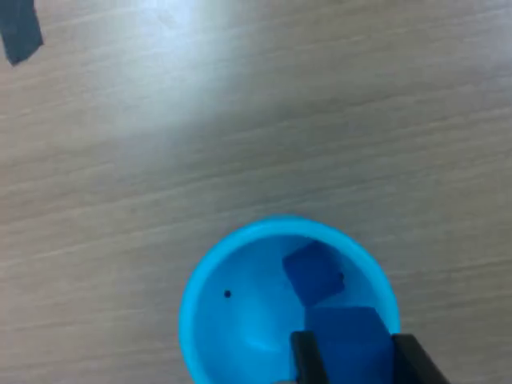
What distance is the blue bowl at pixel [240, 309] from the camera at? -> The depth is 0.291 m.
